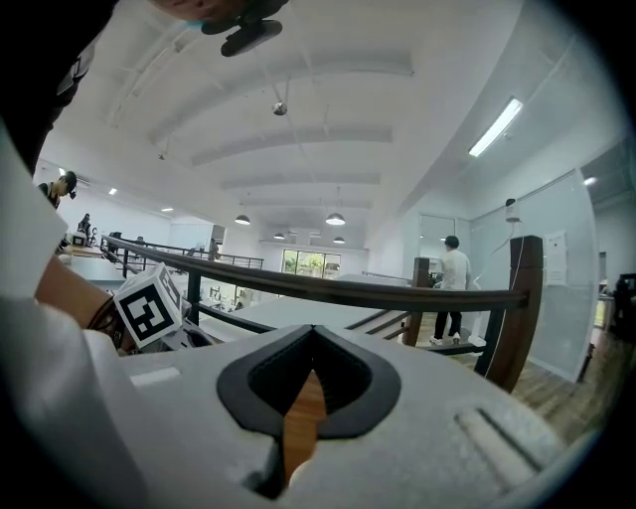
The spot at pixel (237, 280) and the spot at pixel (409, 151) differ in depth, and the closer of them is the spot at pixel (237, 280).
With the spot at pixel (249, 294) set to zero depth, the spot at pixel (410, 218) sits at -4.92 m.
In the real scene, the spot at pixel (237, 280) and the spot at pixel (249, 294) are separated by 8.21 m, point to point.
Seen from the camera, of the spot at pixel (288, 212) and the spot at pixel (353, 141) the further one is the spot at pixel (288, 212).
